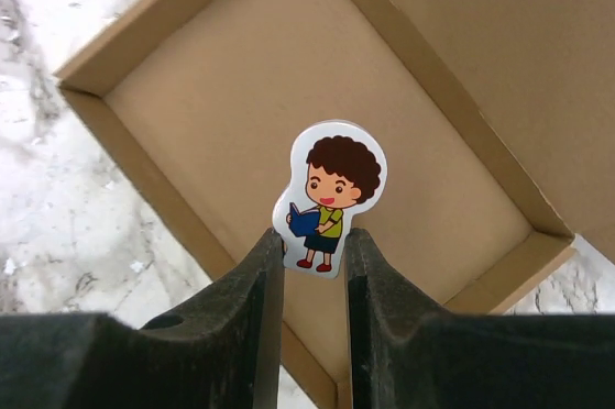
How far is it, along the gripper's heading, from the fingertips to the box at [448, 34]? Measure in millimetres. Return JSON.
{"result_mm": 79}
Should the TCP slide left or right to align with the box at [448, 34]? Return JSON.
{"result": "right"}
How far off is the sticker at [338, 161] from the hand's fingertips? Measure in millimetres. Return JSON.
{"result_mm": 32}
